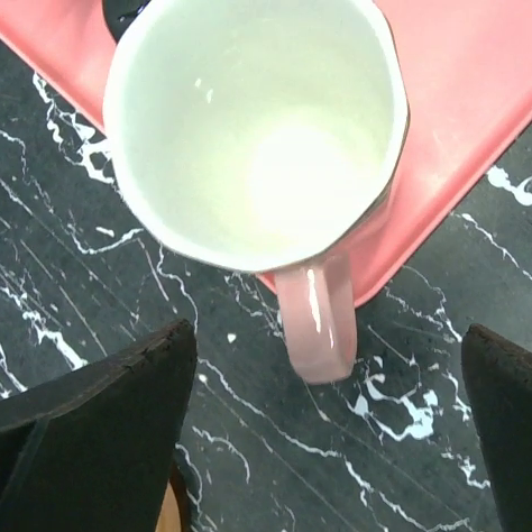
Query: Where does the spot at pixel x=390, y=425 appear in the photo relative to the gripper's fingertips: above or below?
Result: below
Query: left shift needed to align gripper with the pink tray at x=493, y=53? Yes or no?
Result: no
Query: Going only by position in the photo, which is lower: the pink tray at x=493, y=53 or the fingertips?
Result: the fingertips
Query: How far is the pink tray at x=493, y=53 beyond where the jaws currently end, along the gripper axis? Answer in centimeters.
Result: approx. 13.8 centimeters
